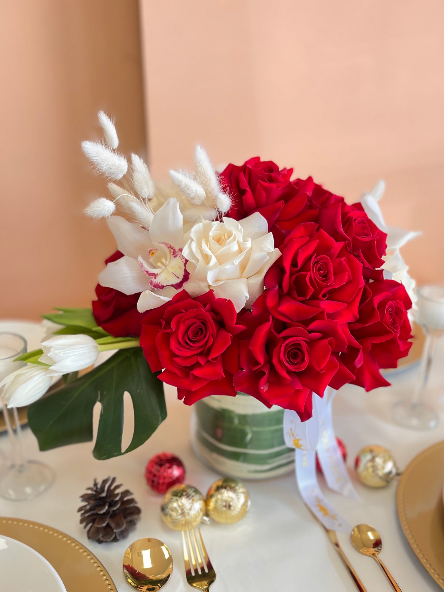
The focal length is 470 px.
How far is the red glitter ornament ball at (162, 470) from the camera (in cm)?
63.3
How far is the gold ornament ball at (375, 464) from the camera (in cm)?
64.3
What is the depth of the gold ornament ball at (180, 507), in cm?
57.3
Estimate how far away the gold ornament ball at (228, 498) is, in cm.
58.3
